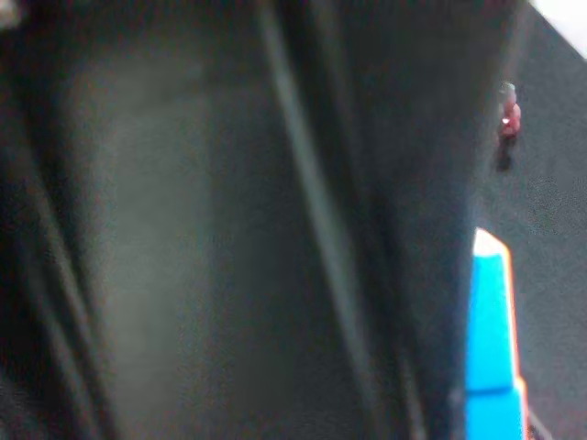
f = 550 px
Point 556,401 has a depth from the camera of 33.7 cm.
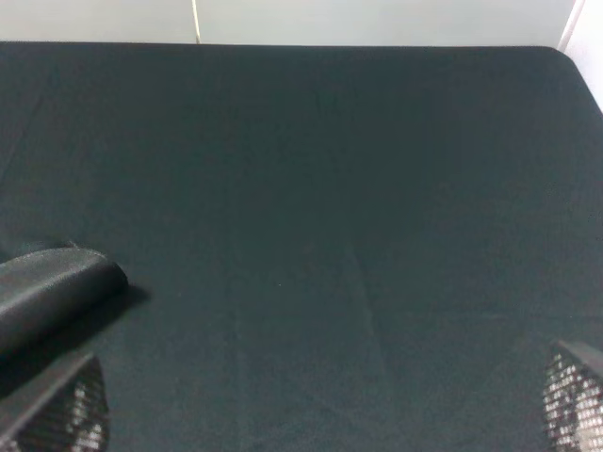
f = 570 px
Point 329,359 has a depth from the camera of 38.6 cm.
